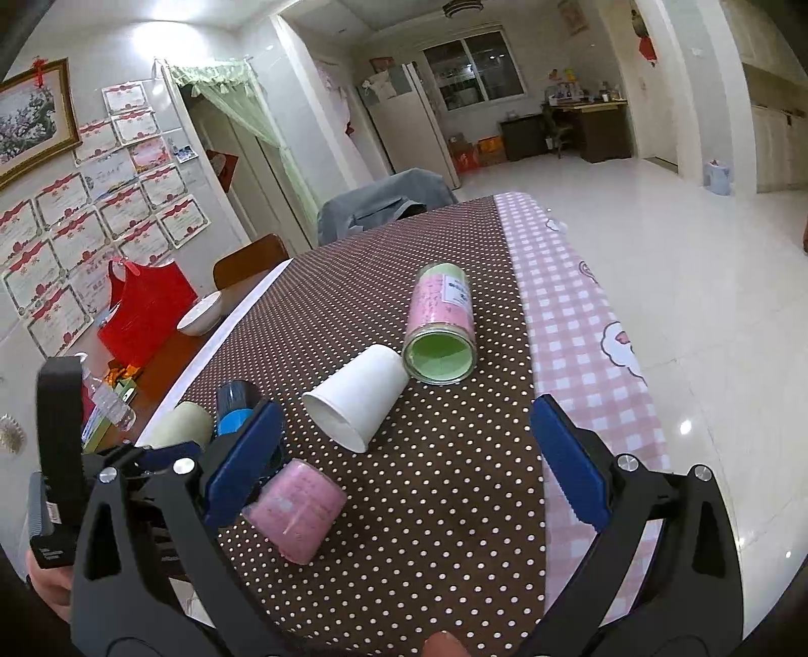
is the white cup near column 354, row 400 thinner than 100 mm across Answer: yes
What is the distance between the camera and the pink cup near column 296, row 509 (millimetres)? Answer: 177 mm or so.
